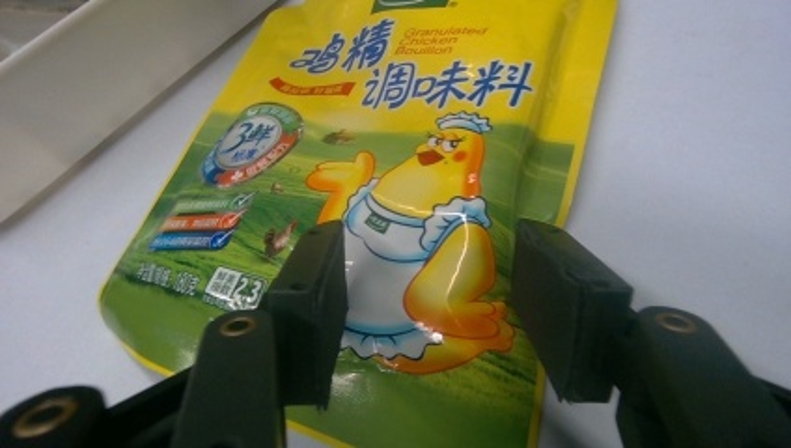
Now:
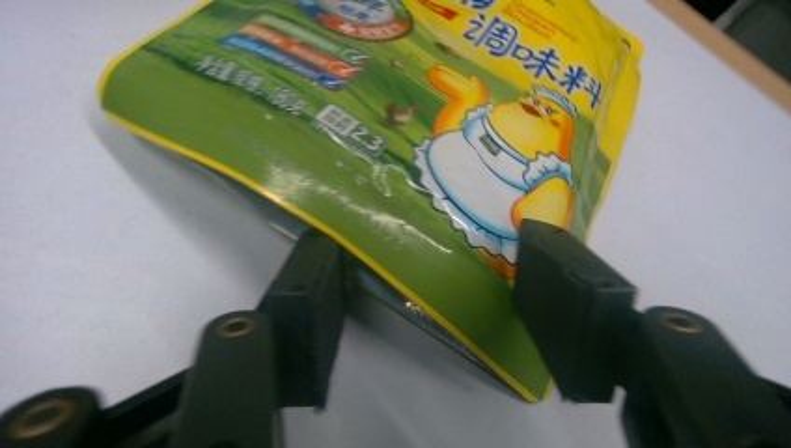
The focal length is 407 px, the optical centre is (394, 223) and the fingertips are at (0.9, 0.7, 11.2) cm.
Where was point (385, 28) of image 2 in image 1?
[270, 155]
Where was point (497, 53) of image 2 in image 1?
[397, 102]
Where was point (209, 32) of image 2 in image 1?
[145, 239]
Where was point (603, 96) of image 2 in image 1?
[534, 77]
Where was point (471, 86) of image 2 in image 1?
[353, 169]
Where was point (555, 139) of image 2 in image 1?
[457, 178]
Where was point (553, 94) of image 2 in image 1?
[460, 117]
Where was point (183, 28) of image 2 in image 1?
[136, 240]
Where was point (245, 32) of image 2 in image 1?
[163, 229]
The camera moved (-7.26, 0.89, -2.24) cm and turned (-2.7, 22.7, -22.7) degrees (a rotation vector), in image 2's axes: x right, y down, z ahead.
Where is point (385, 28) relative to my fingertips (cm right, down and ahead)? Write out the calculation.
Same point in image 1: (270, 155)
Lens distortion: small
Without the rotation = (270, 155) rotated by (2.7, -22.7, 22.7) degrees = (113, 29)
Disparity in x = 113 − 385 = -272 px
Pixels from centre = 113 − 394 = -281 px
Depth = (focal length × move right − pixels from centre × move ahead) / disparity = (407 × (-7.26) − (-281) × (-2.24)) / (-272) = (-2954.82 − 629.44) / (-272) = -3584.26 / (-272) = 13.2 cm
Right of the camera = (x − centre x) × depth / focal length = (385 − 394) × 13.2 / 407 = -0.3 cm
Down from the camera = (y − centre y) × depth / focal length = (28 − 223) × 13.2 / 407 = -6.3 cm
From the fingertips = (right, down, depth) − fingertips = (-0.3, -6.3, 13.2) − (0.9, 0.7, 11.2) = (-1.2, -7.0, 2.0) cm
If I closed now, would that point be between the fingertips? no
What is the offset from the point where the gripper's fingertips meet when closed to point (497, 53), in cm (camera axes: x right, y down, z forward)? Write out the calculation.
Same point in image 1: (397, 102)
Lens distortion: small
Without the rotation = (397, 102) rotated by (2.7, -22.7, 22.7) degrees = (287, 52)
Disparity in x = 287 − 497 = -210 px
Pixels from centre = 287 − 394 = -107 px
Depth = (focal length × move right − pixels from centre × move ahead) / disparity = (407 × (-7.26) − (-107) × (-2.24)) / (-210) = (-2954.82 − 239.68) / (-210) = -3194.5 / (-210) = 15.2 cm
Right of the camera = (x − centre x) × depth / focal length = (497 − 394) × 15.2 / 407 = 3.8 cm
Down from the camera = (y − centre y) × depth / focal length = (53 − 223) × 15.2 / 407 = -6.3 cm
From the fingertips = (right, down, depth) − fingertips = (3.8, -6.3, 15.2) − (0.9, 0.7, 11.2) = (2.9, -7.0, 4.0) cm
If I closed now, would that point be between the fingertips? no
